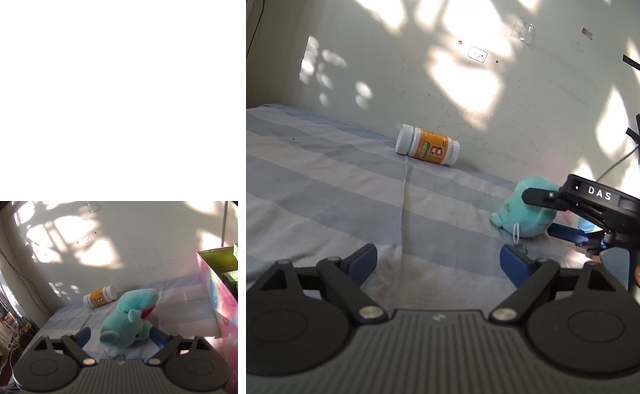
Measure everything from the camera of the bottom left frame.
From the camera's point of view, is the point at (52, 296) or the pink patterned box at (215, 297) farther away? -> point at (52, 296)
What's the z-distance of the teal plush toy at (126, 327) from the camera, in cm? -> 13.4
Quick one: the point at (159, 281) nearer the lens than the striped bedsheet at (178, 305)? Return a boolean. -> false
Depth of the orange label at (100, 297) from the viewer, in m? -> 0.339
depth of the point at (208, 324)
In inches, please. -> 5.2
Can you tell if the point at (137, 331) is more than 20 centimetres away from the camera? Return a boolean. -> false
